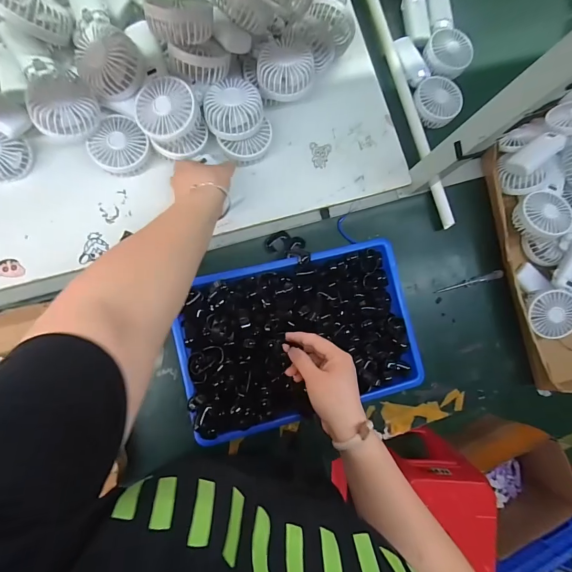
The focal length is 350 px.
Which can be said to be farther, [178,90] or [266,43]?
[266,43]

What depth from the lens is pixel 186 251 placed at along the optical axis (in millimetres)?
369

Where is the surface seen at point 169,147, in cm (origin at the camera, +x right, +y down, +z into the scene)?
(-17.3, -20.6, 51.7)

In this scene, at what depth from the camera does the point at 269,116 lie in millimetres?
594

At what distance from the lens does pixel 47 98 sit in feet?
1.550

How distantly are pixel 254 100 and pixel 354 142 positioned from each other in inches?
7.81

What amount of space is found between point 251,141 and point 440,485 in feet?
3.016

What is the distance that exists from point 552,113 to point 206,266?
65.8cm

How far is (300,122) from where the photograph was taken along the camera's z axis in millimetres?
599

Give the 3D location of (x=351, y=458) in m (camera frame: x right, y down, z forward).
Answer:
(0.073, 0.192, 0.388)

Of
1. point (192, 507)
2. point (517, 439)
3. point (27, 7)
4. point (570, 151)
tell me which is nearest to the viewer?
point (192, 507)

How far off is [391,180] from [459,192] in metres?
0.154

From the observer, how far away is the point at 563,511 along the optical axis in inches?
46.05

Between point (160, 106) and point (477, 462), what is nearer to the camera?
point (160, 106)

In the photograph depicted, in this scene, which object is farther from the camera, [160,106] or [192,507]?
[160,106]

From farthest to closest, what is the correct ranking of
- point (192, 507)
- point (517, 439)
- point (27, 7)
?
point (517, 439) → point (27, 7) → point (192, 507)

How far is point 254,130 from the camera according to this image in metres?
0.525

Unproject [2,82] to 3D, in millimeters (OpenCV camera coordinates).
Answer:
(-404, -289, 494)

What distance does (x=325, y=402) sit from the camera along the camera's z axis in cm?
40.9

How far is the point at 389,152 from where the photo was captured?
615 mm

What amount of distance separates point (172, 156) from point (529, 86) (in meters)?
0.462

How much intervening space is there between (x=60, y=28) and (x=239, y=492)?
24.67 inches

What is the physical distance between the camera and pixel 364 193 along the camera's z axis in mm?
602
